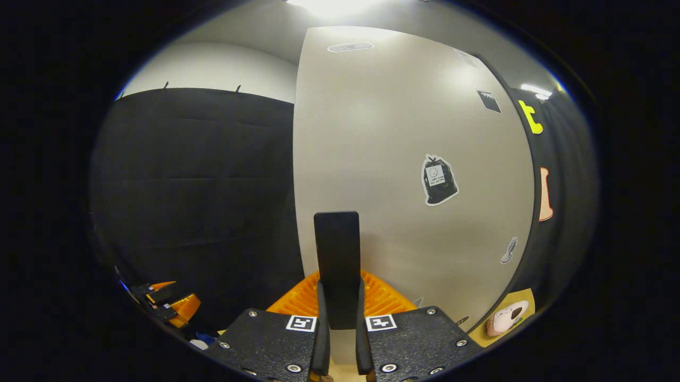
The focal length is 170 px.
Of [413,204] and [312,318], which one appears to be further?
[413,204]

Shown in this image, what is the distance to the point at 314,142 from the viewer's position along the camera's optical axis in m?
0.180

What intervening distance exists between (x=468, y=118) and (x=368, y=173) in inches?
4.68

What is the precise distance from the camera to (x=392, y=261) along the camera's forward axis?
151mm

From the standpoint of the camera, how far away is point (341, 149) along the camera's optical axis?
0.166 m

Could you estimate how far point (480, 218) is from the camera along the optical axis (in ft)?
0.373

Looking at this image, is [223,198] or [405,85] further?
[223,198]

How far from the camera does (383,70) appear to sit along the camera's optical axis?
0.468ft

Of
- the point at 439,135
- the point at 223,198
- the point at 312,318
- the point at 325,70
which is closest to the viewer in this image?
the point at 312,318

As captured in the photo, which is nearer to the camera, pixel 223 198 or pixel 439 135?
pixel 439 135

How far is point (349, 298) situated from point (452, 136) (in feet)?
0.596

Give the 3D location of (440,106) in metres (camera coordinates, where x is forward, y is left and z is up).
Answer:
(0.122, -0.095, 0.097)

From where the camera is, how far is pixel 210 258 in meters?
0.639

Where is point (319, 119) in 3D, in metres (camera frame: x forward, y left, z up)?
(0.176, 0.025, 0.099)

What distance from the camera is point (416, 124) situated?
13.6 cm

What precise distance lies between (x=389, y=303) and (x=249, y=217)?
93.2 centimetres

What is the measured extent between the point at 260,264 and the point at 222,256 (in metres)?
0.244

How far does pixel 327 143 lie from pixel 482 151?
15.6 centimetres

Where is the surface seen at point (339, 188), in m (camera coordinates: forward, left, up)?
(0.170, 0.002, 0.008)

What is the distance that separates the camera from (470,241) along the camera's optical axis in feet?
0.389

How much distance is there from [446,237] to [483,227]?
39 millimetres

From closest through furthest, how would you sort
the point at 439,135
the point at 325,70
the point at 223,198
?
the point at 439,135 → the point at 325,70 → the point at 223,198

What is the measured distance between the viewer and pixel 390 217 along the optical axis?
0.497 feet
